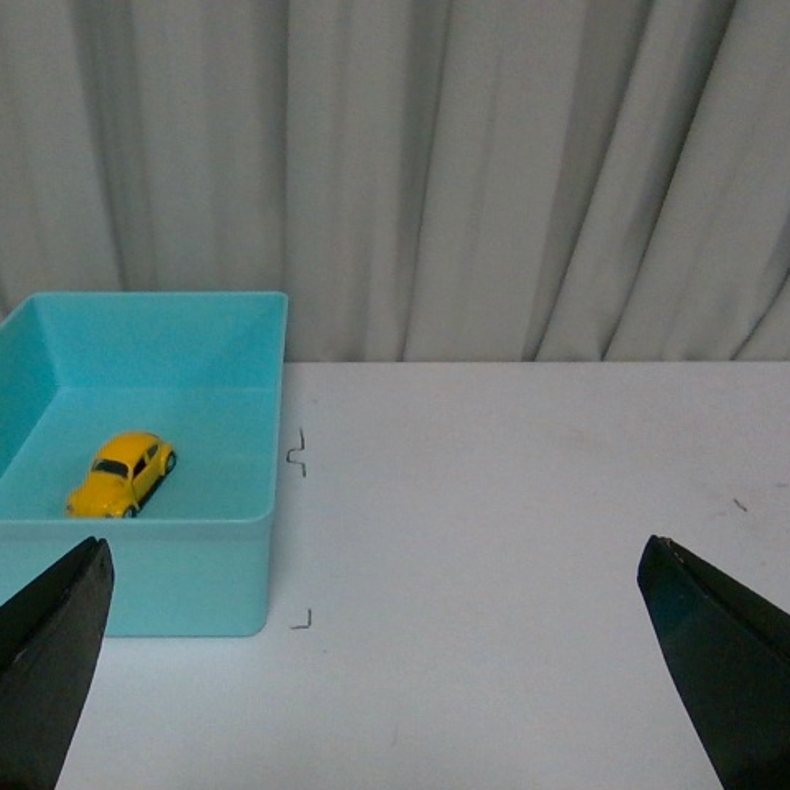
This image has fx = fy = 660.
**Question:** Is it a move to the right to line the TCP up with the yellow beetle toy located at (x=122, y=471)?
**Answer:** No.

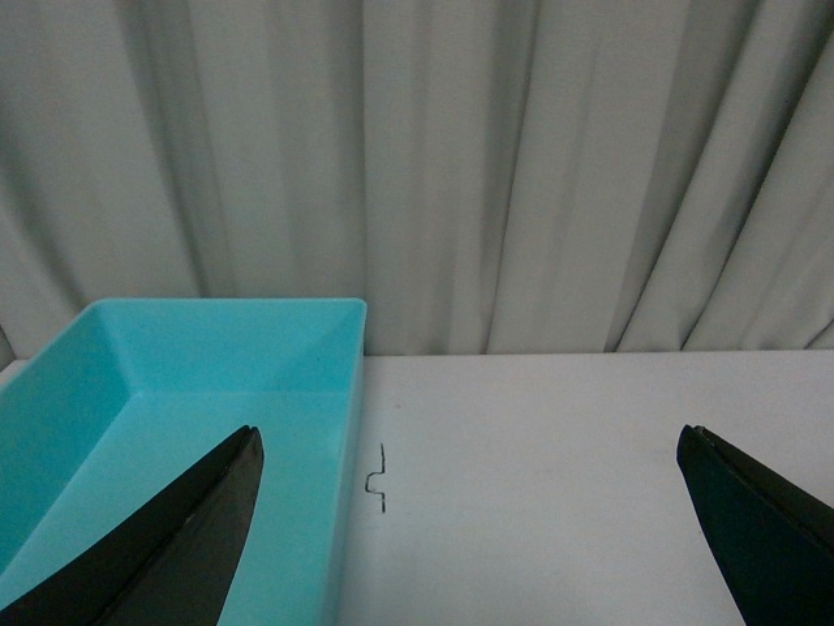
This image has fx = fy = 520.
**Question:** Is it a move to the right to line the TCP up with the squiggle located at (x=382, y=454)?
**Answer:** No.

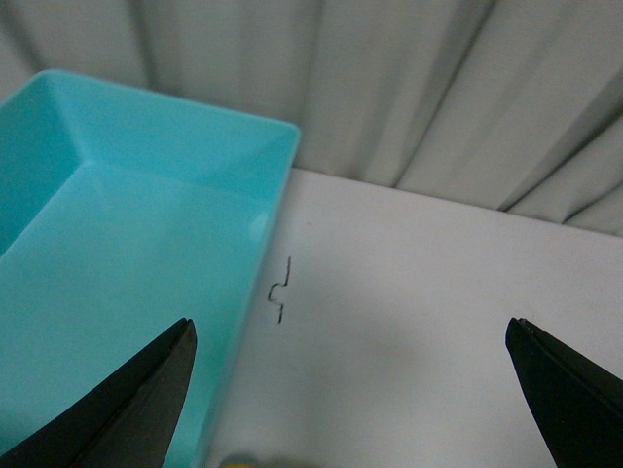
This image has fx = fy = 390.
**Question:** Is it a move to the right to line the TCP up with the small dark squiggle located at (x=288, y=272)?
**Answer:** No.

